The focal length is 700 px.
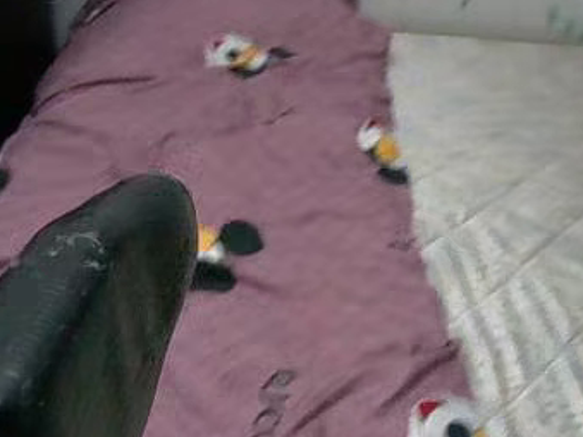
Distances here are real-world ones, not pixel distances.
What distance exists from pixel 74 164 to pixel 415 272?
0.405m

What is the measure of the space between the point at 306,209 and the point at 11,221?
297 mm

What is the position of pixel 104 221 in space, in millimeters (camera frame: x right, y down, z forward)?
(-21, 0, 81)

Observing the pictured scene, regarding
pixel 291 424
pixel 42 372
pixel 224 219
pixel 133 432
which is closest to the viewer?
pixel 42 372

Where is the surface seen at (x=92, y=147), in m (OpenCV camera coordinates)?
(-0.231, -0.085, 0.847)

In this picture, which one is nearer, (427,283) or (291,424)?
(291,424)

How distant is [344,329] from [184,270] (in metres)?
0.516

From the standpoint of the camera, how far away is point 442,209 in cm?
80.7

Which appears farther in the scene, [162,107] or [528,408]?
[162,107]

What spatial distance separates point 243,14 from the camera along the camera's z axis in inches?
43.72

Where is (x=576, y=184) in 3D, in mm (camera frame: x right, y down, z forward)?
(366, -42, 863)

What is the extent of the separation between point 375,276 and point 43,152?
0.425 meters

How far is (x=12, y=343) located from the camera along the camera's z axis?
64mm

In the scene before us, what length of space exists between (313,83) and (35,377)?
0.966 meters

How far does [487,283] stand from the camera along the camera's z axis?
0.700 metres

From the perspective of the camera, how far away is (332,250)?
2.307 feet

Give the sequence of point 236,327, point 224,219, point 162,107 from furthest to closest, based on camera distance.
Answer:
1. point 162,107
2. point 224,219
3. point 236,327

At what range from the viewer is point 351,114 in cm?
91.9

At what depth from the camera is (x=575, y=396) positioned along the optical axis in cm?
58.2

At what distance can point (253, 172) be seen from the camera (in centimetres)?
81.1

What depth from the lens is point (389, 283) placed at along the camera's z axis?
0.660 metres

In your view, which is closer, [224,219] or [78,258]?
[78,258]

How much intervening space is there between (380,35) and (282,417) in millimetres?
763
